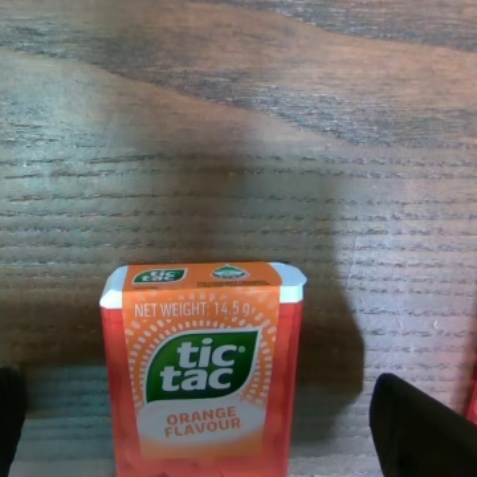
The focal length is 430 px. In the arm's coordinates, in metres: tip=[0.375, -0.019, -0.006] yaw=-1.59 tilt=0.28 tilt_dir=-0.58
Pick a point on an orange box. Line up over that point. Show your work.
Orange box: pixel (203, 365)
Where the gripper would land: (189, 398)
Error right in the image ≈ 0.002 m
Error up in the image ≈ 0.014 m
Image right, in the arm's axes = (cos(yaw), sin(yaw)) = (cos(-1.59), sin(-1.59)) = (-0.019, -1.000)
Image up, in the arm's axes = (-sin(yaw), cos(yaw)) = (1.000, -0.019)
Move = error right · image right + error up · image up = 0.002 · (-0.019, -1.000) + 0.014 · (1.000, -0.019) = (0.014, -0.002) m
Goal = tip + move = (0.375, -0.019) + (0.014, -0.002) = (0.389, -0.021) m
Length of the move = √(0.014² + (-0.002)²) = 0.014 m
Lined up already (within 0.02 m)? 0.014 < 0.02, so yes
